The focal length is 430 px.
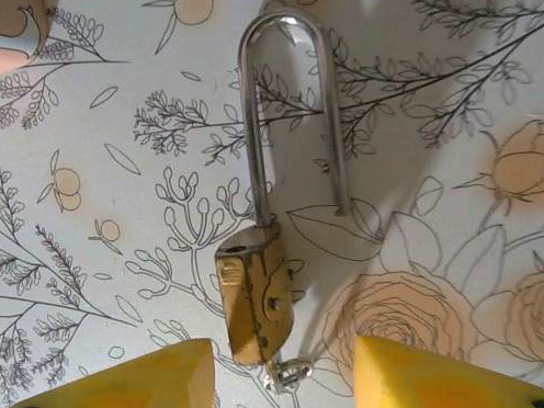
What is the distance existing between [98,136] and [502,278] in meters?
0.12

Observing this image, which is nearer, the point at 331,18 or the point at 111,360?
the point at 331,18

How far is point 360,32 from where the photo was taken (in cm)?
10.3

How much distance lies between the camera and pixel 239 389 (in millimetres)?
132

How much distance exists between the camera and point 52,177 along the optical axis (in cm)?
13.5

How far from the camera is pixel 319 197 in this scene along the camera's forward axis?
4.47 inches

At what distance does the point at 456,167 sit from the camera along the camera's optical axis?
0.10 metres

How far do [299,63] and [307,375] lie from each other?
87mm

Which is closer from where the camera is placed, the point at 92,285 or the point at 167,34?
the point at 167,34

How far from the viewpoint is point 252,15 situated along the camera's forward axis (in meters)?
0.11

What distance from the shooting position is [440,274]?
10.9cm

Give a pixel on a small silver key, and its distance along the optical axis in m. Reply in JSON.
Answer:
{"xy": [289, 375], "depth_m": 0.123}

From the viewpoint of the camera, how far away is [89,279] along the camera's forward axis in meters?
0.14

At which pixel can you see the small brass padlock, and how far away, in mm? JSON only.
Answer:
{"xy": [255, 301], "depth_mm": 91}

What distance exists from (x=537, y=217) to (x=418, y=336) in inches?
1.67

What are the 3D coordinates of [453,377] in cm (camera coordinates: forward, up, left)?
(7.1, -2.9, -3.0)

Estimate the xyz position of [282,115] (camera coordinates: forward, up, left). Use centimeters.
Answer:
(11.2, 2.3, -0.3)
